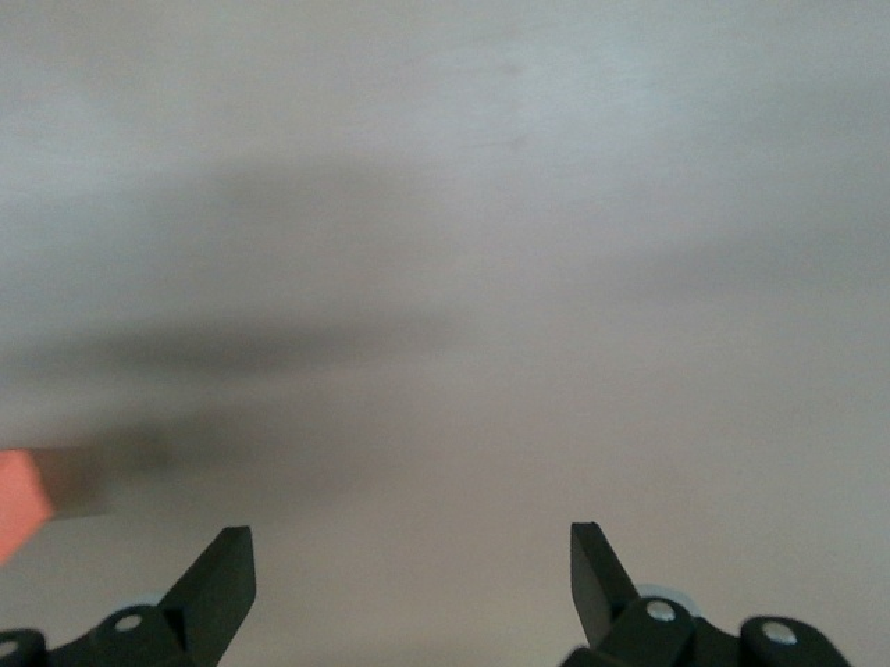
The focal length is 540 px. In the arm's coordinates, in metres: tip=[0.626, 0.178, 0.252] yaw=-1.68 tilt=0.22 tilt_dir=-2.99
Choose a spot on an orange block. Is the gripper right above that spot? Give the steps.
Orange block: at (17, 502)
Going straight down, the gripper lands at: (411, 305)
Error right in the picture: about -0.313 m
Error up in the picture: about -0.146 m
Picture right, in the arm's axes = (cos(yaw), sin(yaw)) = (cos(-1.68), sin(-1.68)) = (-0.109, -0.994)
Picture up, in the arm's axes = (-sin(yaw), cos(yaw)) = (0.994, -0.109)
Move = error right * picture right + error up * picture up = -0.313 * (-0.109, -0.994) + (-0.146) * (0.994, -0.109) = (-0.111, 0.327) m
Goal = tip + move = (0.626, 0.178) + (-0.111, 0.327) = (0.515, 0.505) m
Length of the move = sqrt((-0.111)^2 + 0.327^2) = 0.345 m
Lined up (within 0.02 m)? 0.345 >= 0.02, so no
